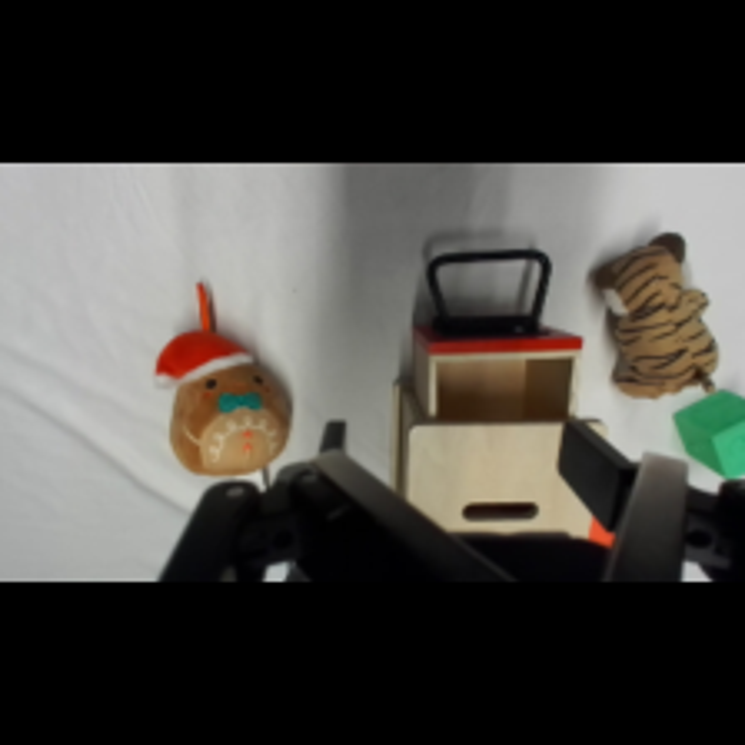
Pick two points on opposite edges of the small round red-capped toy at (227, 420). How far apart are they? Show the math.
Real size ≈ 13.0 cm
Opposite edges: (169, 346), (263, 466)
Size in the image = √((263 − 169)² + (466 − 346)²) = 152 px
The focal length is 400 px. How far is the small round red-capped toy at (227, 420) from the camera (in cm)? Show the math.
Depth = focal length × real size / size in the image = 400 × 13.0 / 152 = 34.2 cm
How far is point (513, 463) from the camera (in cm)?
32.1
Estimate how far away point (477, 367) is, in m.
0.406
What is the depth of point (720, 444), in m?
0.399
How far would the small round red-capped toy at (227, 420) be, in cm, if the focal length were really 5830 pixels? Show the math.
Depth = focal length × real size / size in the image = 5830 × 13.0 / 152 = 498.6 cm
